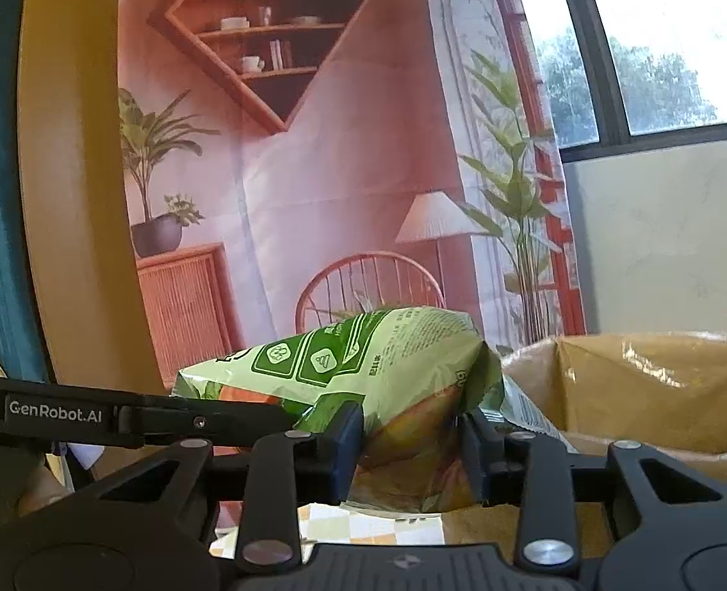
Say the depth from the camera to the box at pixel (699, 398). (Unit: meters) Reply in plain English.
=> The box at pixel (699, 398) is at a depth of 0.328 meters.
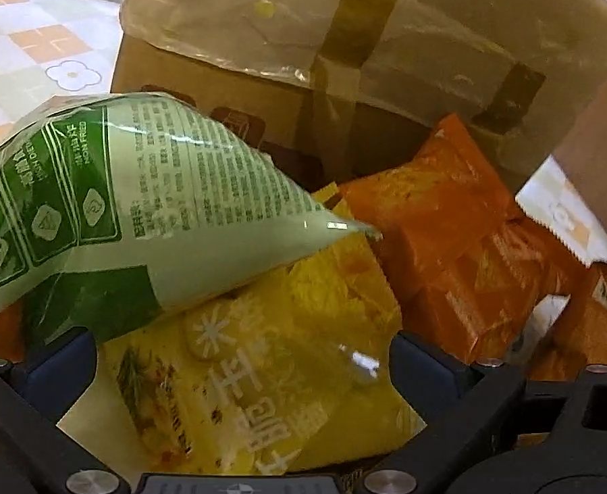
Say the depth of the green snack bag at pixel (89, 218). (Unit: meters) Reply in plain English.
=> The green snack bag at pixel (89, 218) is at a depth of 0.138 meters.
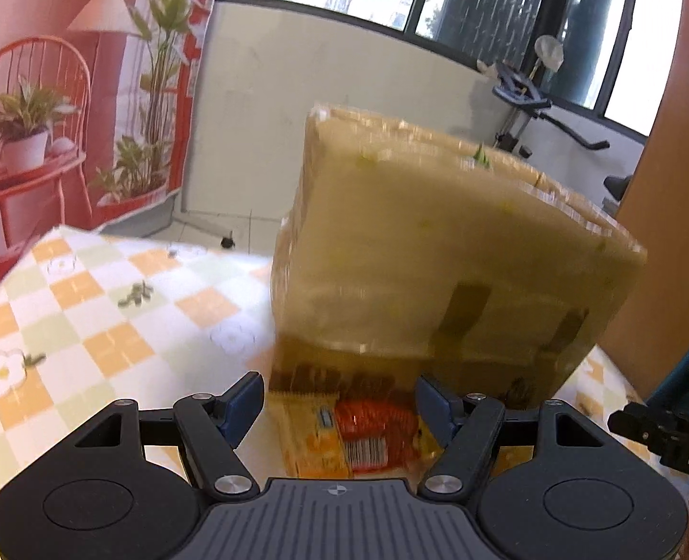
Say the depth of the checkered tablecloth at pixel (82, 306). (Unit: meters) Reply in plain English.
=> The checkered tablecloth at pixel (82, 306) is at a depth of 0.293 meters.
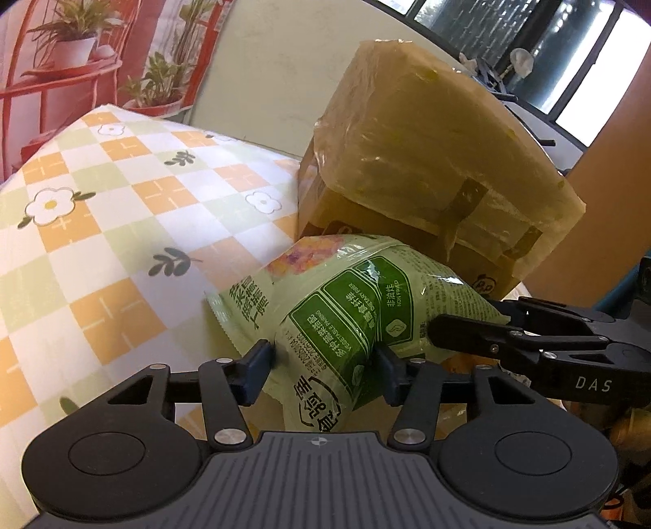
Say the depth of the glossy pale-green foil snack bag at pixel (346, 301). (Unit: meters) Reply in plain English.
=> The glossy pale-green foil snack bag at pixel (346, 301) is at a depth of 0.136 meters.
